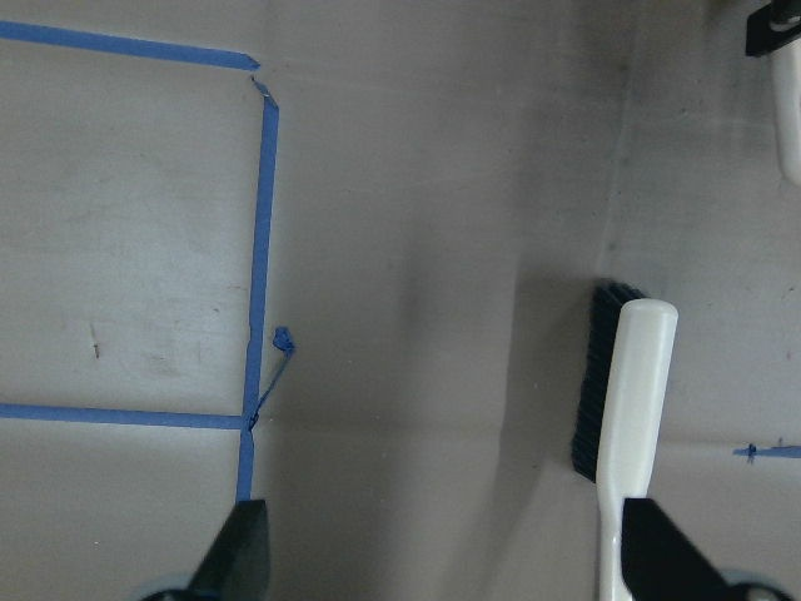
Prompt: How far forward must the end effector still travel before its fingertips come level with the handle at column 646, row 326, in cm? Answer in JSON.
Response: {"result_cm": 21.1}

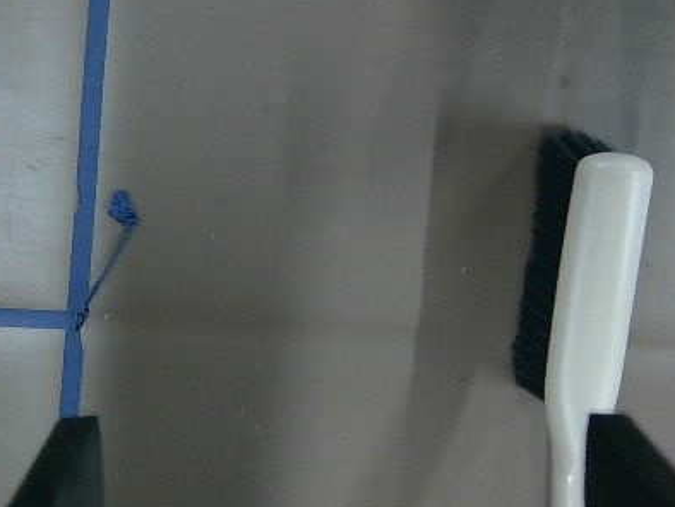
Prompt: How far forward must the end effector still travel before its fingertips come level with the handle at column 609, row 208, in cm? Answer in JSON.
Response: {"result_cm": 21.7}

